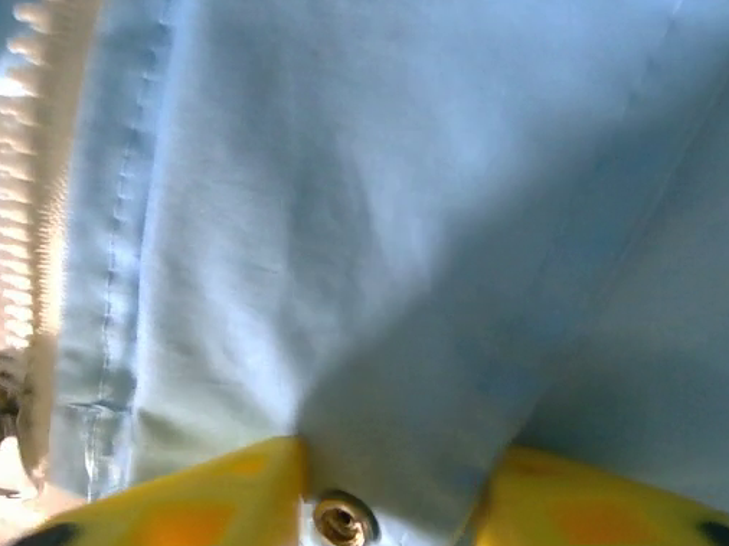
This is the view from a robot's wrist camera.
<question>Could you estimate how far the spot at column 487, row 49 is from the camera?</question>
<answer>Approx. 61 mm</answer>
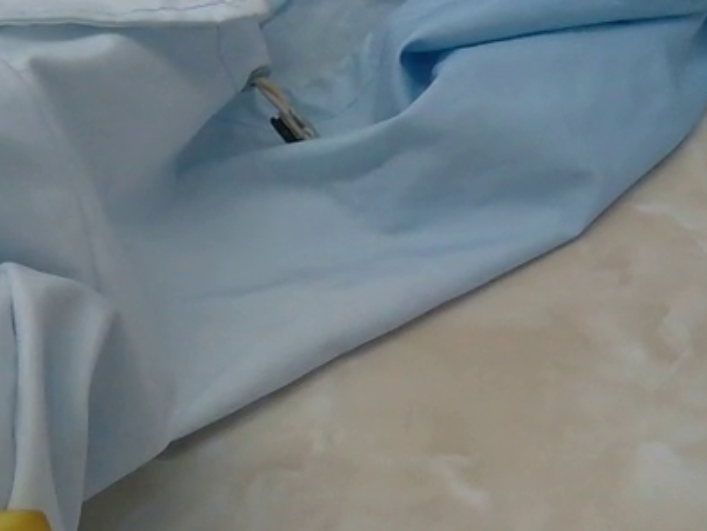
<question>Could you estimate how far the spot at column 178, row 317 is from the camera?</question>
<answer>Approx. 204 mm</answer>
